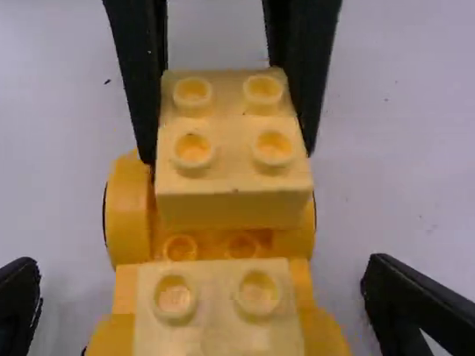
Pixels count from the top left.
Suppose someone at the camera is told the yellow block at <233, 208> is rightward of the little yellow toy car chassis at <128, 211>. Were they told the truth?

Yes.

Horizontally speaking, is the little yellow toy car chassis at <128, 211> between the pale-yellow four-stud brick at <233, 159> and the right edge of the image?

No.

